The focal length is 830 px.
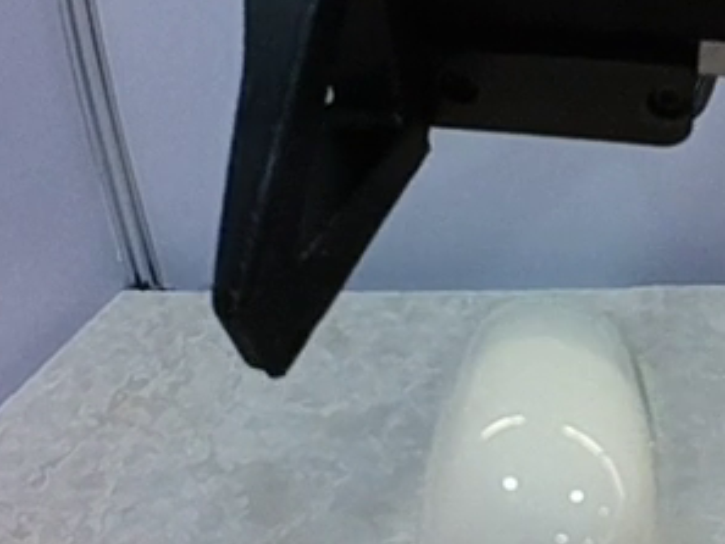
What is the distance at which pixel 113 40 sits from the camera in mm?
896

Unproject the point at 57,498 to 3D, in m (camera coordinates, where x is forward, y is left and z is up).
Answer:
(0.617, 0.245, -0.178)

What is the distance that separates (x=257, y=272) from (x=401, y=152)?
56 mm

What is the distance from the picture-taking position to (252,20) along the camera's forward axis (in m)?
0.110

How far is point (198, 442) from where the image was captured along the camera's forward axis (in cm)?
66.0

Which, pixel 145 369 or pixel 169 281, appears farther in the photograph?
pixel 169 281

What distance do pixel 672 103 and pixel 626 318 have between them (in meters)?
0.602

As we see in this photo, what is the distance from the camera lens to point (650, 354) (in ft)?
2.133

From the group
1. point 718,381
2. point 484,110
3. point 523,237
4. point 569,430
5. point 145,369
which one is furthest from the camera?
point 523,237

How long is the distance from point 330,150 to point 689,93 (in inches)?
2.48

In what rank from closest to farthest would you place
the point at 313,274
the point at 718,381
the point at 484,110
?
the point at 313,274, the point at 484,110, the point at 718,381

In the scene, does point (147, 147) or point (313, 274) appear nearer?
point (313, 274)

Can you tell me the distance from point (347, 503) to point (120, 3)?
0.609 metres

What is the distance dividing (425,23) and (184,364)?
66.9 cm

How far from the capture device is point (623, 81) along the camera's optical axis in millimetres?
139

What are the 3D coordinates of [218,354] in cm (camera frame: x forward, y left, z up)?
(78.2, 13.7, -7.8)

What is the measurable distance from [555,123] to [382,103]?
0.033m

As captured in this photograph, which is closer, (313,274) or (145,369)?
(313,274)

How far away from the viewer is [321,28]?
11.0cm

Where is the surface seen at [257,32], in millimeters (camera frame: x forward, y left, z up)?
(109, 15, 32)

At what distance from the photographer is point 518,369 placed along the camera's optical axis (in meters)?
0.081

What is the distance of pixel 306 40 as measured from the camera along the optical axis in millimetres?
107

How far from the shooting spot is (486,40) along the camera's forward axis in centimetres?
14.7
